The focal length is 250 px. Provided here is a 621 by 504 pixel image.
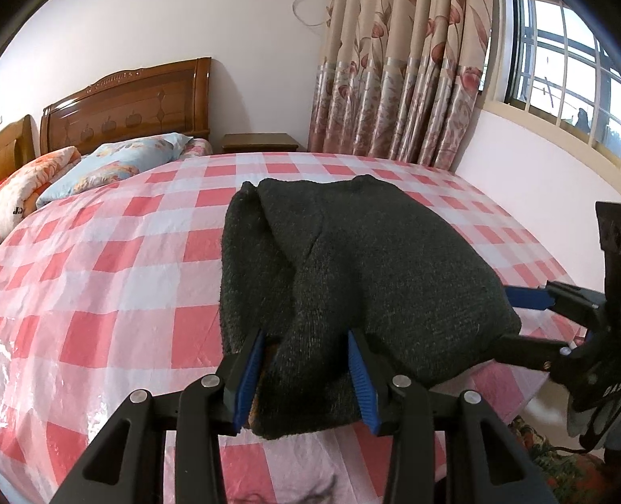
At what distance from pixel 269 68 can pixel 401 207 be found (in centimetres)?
159.9

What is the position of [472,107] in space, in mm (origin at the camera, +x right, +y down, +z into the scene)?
(450, -409, 486)

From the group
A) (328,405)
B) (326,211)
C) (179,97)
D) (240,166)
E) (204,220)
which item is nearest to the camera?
(328,405)

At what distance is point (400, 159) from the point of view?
72.2 cm

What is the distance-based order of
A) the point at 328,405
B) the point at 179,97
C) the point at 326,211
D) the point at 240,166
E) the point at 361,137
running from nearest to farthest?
the point at 328,405
the point at 326,211
the point at 240,166
the point at 361,137
the point at 179,97

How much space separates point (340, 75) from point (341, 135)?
0.353 m

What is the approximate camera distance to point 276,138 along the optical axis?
147.8cm

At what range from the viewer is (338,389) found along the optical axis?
9.3cm

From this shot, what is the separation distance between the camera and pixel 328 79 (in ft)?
3.882

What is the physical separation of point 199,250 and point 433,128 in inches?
26.37

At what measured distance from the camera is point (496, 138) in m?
0.468

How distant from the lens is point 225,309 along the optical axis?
0.393ft

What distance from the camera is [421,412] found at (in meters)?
0.054

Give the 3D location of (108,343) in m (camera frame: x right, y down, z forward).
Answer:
(-0.149, 0.065, 0.126)

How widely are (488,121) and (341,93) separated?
85.3 centimetres

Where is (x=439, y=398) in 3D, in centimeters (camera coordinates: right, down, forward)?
(4.4, 4.8, 6.3)

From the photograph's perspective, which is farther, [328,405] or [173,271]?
[173,271]

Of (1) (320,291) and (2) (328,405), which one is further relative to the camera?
(1) (320,291)

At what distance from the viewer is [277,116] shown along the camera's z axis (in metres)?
1.500

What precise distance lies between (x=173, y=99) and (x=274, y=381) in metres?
1.680

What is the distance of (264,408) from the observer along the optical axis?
82mm

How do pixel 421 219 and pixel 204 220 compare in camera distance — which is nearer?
pixel 421 219
